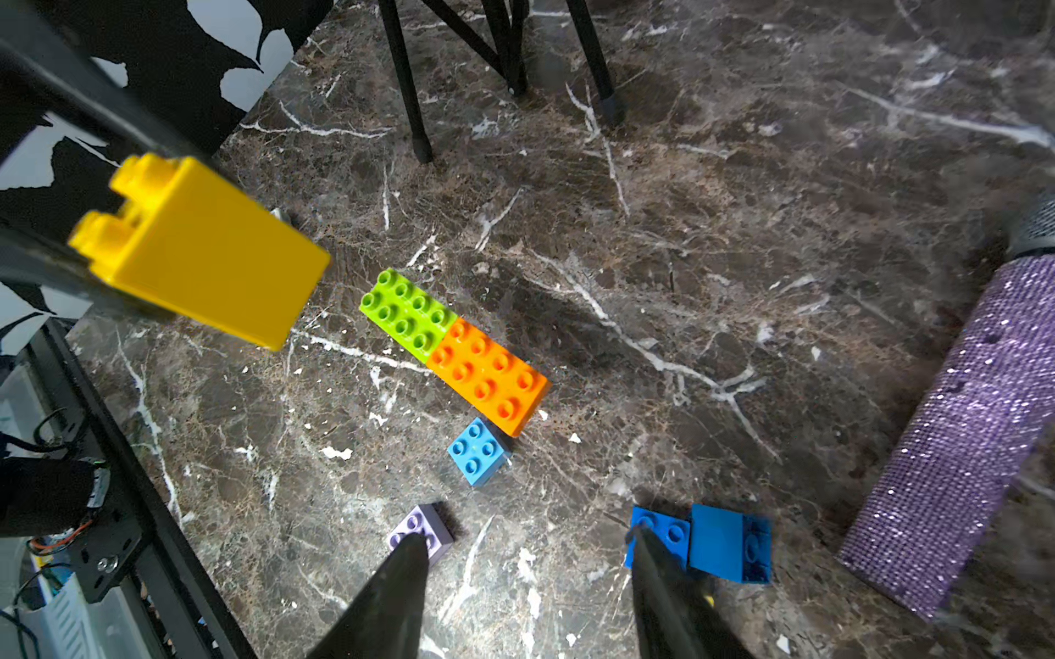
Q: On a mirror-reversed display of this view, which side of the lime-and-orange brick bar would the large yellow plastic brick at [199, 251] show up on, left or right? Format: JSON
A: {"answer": "right"}
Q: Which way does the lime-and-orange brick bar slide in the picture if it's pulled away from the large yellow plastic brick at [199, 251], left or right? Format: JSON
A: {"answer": "right"}
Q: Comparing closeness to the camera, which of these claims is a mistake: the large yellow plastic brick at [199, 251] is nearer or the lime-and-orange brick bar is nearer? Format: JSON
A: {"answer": "the lime-and-orange brick bar is nearer"}
